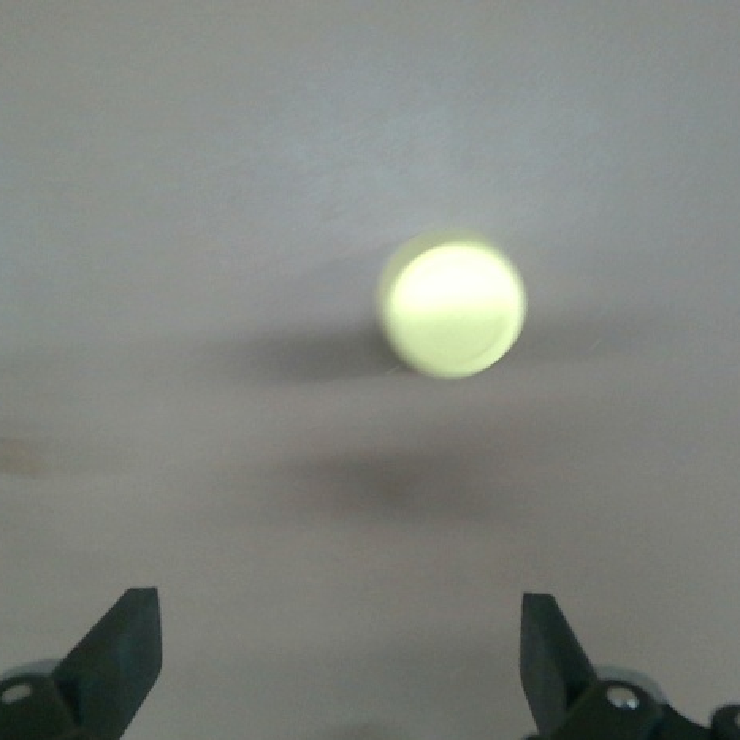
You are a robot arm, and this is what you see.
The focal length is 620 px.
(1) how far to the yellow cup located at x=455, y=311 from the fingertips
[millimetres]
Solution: 137
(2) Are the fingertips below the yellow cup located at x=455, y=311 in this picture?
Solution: yes
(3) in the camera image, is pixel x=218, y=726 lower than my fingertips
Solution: yes
